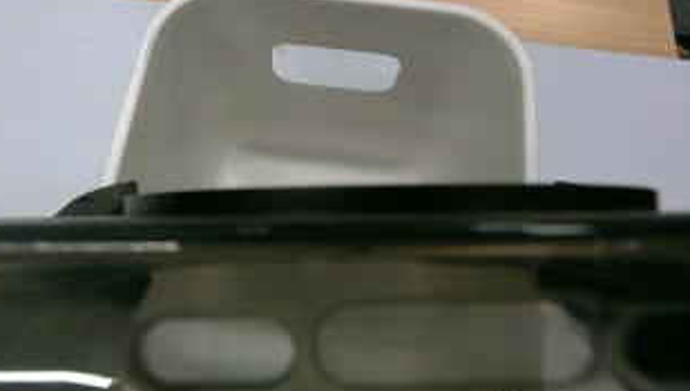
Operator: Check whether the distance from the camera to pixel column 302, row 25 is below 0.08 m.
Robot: No
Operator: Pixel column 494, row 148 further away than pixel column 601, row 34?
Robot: No
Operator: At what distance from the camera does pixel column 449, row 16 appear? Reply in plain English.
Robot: The estimated depth of pixel column 449, row 16 from the camera is 0.129 m.
